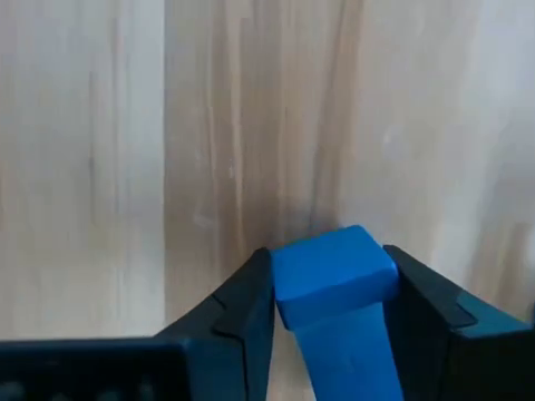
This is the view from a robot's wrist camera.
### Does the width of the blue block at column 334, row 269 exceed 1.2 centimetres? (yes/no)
yes

